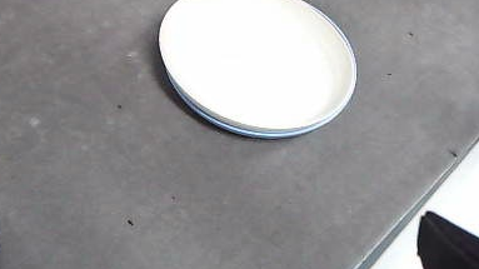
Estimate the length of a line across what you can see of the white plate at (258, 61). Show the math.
True size: about 20.1 cm
Edges: (161, 29), (352, 93)
Size in pixels = sqrt((352 - 161)^2 + (93 - 29)^2) = 201 px
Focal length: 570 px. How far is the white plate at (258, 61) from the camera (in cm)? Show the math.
Depth = focal length * true size / size in pixels = 570 * 20.1 / 201 = 57.0 cm
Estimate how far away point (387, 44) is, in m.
0.65
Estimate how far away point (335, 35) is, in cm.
60.5
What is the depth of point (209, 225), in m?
0.49
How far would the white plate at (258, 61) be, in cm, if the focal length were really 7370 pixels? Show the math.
Depth = focal length * true size / size in pixels = 7370 * 20.1 / 201 = 737.0 cm
